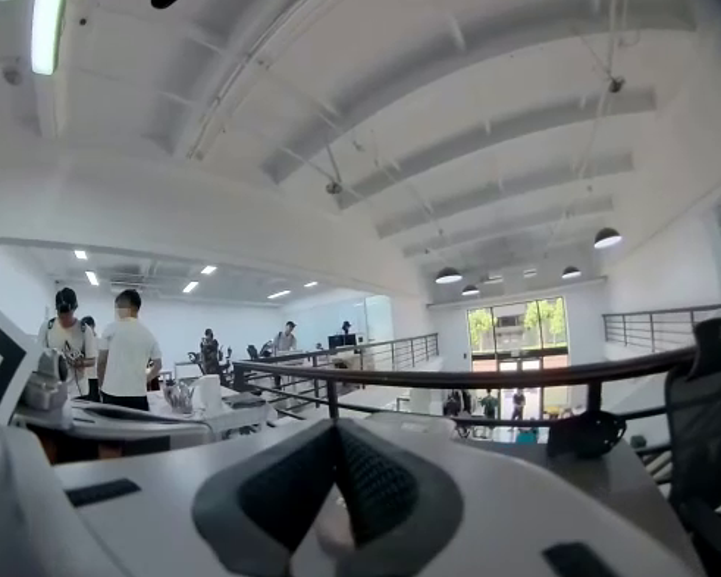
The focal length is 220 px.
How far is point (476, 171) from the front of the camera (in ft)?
11.239

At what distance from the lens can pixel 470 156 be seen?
2.962 meters

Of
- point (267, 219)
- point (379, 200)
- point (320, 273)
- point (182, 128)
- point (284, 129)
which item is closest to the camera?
point (182, 128)

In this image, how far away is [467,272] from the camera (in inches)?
254.13

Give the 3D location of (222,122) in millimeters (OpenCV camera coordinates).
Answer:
(-1292, -1654, 1670)

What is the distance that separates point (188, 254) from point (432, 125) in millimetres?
3315

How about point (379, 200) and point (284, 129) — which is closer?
point (284, 129)

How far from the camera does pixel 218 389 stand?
1.300 m

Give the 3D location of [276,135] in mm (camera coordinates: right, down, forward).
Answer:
(-957, -1849, 2288)

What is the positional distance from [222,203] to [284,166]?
3.248 feet

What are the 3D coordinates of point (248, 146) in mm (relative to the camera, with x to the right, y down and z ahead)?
(-1325, -1784, 2306)

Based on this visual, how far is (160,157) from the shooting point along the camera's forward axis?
5.540 ft

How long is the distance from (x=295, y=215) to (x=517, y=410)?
813.0 cm

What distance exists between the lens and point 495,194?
3825 mm

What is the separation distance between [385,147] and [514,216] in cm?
361.3

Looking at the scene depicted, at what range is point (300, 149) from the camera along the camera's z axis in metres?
2.536

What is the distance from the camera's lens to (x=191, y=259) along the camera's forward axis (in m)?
1.970

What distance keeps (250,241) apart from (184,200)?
92.1 cm

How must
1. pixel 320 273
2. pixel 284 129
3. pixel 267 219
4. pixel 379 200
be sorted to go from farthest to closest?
pixel 379 200, pixel 320 273, pixel 267 219, pixel 284 129

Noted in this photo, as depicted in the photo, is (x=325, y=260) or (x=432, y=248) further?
(x=432, y=248)

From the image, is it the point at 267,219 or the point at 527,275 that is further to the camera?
the point at 527,275

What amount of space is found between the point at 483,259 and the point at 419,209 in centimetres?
297.1

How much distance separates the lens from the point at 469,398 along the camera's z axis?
22.358 feet
